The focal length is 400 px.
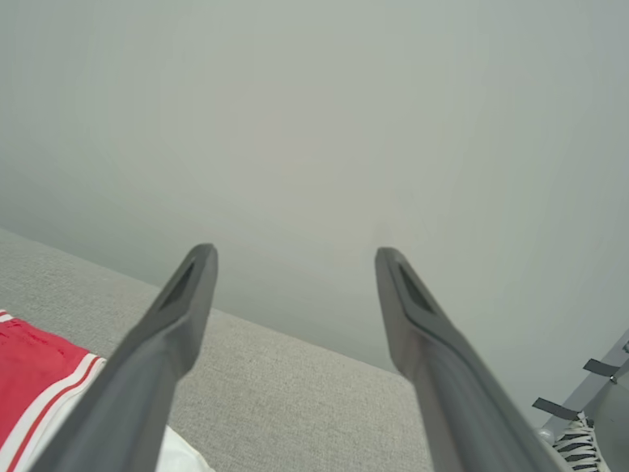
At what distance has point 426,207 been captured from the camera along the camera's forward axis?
1.653 ft

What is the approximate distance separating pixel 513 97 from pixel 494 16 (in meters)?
0.087

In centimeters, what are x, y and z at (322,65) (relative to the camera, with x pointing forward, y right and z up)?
(45.2, 0.9, 19.6)

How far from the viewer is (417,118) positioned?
1.519ft

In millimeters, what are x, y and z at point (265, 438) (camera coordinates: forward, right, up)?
(291, -36, -146)

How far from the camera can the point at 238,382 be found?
32.6 centimetres

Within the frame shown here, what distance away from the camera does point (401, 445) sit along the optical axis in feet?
1.116

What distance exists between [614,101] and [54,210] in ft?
2.460

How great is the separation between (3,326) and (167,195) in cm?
30.1

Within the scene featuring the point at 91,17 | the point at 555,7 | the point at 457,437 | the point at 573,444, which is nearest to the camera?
the point at 457,437

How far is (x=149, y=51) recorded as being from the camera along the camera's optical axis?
0.471 m

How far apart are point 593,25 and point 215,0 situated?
1.316 ft

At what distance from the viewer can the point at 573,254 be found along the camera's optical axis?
507mm

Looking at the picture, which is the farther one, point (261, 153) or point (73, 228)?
point (73, 228)

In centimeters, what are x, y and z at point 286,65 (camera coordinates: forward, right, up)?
(45.6, -3.3, 20.0)

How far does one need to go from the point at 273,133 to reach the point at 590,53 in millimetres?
349

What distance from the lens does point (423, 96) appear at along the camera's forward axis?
0.453m

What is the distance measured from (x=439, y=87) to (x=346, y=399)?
0.340m

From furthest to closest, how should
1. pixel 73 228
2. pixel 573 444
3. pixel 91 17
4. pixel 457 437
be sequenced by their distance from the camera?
pixel 573 444
pixel 73 228
pixel 91 17
pixel 457 437

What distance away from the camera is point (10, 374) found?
230mm

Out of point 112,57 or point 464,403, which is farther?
point 112,57

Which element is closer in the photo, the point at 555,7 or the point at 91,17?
the point at 555,7

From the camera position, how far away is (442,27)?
0.424 m
